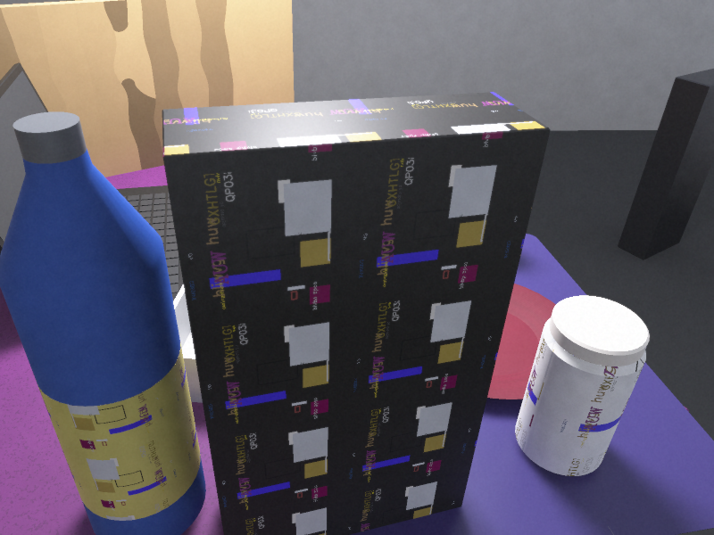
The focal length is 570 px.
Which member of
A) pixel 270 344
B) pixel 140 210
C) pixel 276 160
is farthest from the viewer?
pixel 140 210

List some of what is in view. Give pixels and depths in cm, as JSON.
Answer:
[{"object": "bottle", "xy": [101, 336], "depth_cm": 31.1}, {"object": "box", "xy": [347, 296], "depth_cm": 30.7}, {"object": "jar", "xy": [580, 383], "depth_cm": 42.9}]

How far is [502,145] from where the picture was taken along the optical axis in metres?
0.282

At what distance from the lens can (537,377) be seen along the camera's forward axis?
18.28 inches

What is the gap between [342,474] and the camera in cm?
39.3

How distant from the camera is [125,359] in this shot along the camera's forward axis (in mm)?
326

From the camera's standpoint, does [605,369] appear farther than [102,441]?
Yes

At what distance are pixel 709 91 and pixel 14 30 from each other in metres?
2.278

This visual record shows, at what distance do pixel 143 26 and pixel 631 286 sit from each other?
2.161 meters

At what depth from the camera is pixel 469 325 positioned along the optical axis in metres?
0.346

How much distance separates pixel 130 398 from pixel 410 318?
6.85 inches

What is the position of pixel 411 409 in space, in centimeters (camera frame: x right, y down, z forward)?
(3.6, 9.4, 37.5)

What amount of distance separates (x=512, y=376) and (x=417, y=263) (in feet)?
1.047

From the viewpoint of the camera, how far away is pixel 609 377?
0.419m

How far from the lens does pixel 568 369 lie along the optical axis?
0.430 meters

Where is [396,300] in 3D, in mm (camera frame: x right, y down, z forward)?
(22, 19, 319)

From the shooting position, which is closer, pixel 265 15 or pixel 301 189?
pixel 301 189

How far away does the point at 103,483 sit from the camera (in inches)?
14.79
